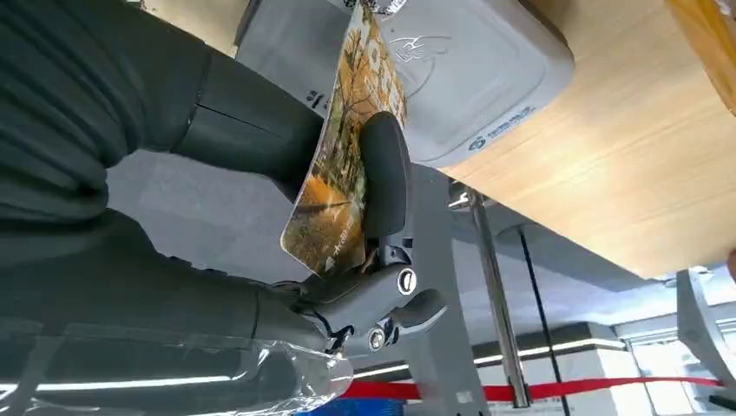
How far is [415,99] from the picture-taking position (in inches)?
5.76
